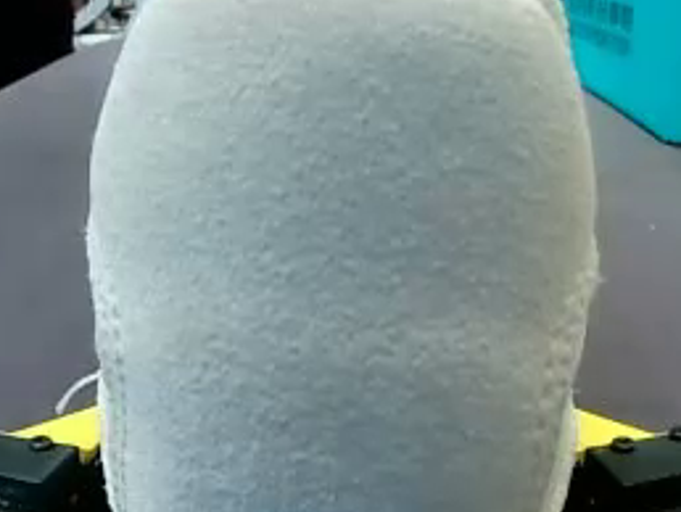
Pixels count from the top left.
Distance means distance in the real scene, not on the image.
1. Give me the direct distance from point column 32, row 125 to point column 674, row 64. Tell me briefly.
About 51.3 cm apart.
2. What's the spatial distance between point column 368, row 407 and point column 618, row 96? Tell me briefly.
About 45.8 cm.
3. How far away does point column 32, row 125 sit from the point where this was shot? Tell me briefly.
Maybe 41.4 cm.
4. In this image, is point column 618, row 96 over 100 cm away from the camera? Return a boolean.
false
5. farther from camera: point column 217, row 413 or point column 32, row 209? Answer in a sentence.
Point column 32, row 209 is the farther one.
